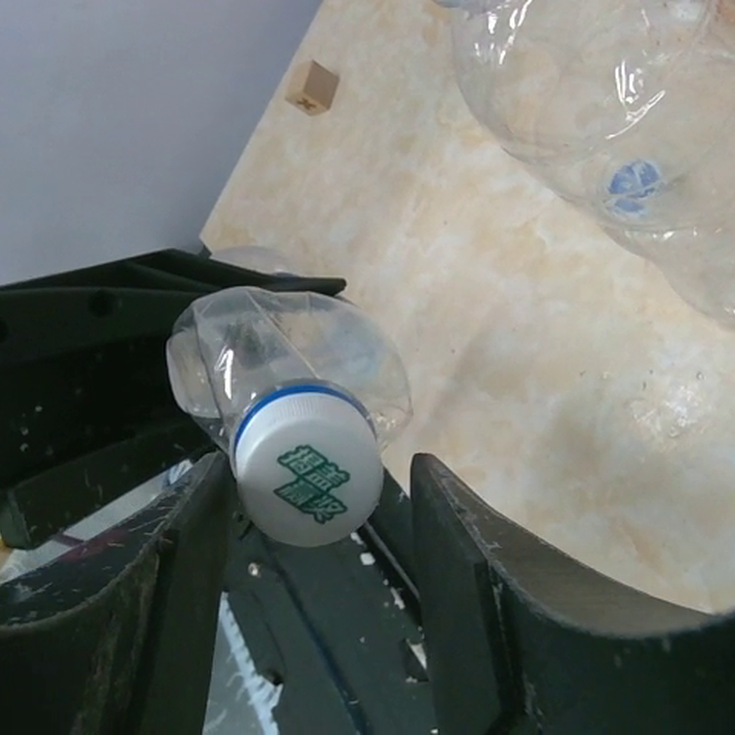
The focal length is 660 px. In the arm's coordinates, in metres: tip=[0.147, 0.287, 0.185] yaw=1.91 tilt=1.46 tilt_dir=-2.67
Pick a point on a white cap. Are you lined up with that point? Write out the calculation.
White cap: at (308, 466)
Spot straight below the gripper: (321, 463)
Offset right in the image ≈ 0.011 m
Offset up in the image ≈ -0.007 m
Image right, in the arm's axes = (cos(yaw), sin(yaw)) = (cos(1.91), sin(1.91)) = (-0.333, 0.943)
Image up, in the arm's axes = (-sin(yaw), cos(yaw)) = (-0.943, -0.333)
Move = offset right · image right + offset up · image up = 0.011 · (-0.333, 0.943) + (-0.007) · (-0.943, -0.333) = (0.003, 0.013) m
Target = tip + move = (0.147, 0.287) + (0.003, 0.013) = (0.150, 0.300) m
Length of the move = √(0.003² + 0.013²) = 0.013 m
Lined up (within 0.02 m)? 0.013 < 0.02, so yes
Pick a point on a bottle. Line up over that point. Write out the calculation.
Bottle: at (299, 409)
Spot straight below the gripper: (321, 463)
Offset right in the image ≈ 0.014 m, after correcting for the viewing angle (in raw pixels, the point is left of the landing spot)
Offset up in the image ≈ 0.003 m
Image right, in the arm's axes = (cos(yaw), sin(yaw)) = (cos(1.91), sin(1.91)) = (-0.333, 0.943)
Image up, in the arm's axes = (-sin(yaw), cos(yaw)) = (-0.943, -0.333)
Move = offset right · image right + offset up · image up = 0.014 · (-0.333, 0.943) + 0.003 · (-0.943, -0.333) = (-0.007, 0.012) m
Target = tip + move = (0.147, 0.287) + (-0.007, 0.012) = (0.140, 0.299) m
Length of the move = √((-0.007)² + 0.012²) = 0.014 m
Lined up before moving (within 0.02 m)? 0.014 < 0.02, so yes
